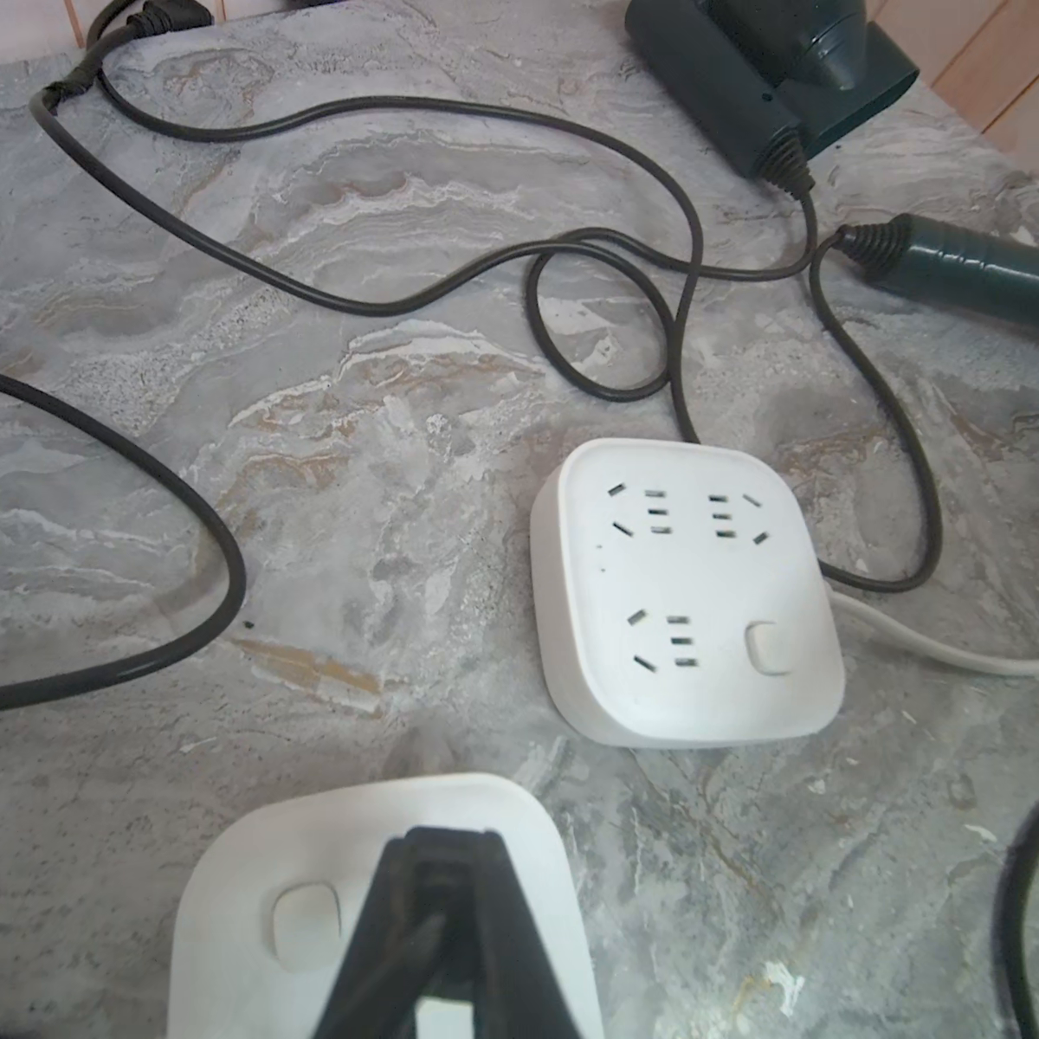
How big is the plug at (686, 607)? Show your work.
True size ≈ 9.7 cm
Endpoints: (672, 442), (698, 745)
Apparent size = √((698 − 672)² + (745 − 442)²) = 304 px
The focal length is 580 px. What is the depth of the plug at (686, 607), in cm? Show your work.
Depth = focal length × true size / apparent size = 580 × 9.7 / 304 = 18.5 cm
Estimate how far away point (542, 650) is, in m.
0.194
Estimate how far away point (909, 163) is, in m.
0.383
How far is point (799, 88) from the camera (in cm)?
32.0
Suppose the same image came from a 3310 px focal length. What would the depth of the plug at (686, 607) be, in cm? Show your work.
Depth = focal length × true size / apparent size = 3310 × 9.7 / 304 = 105.6 cm
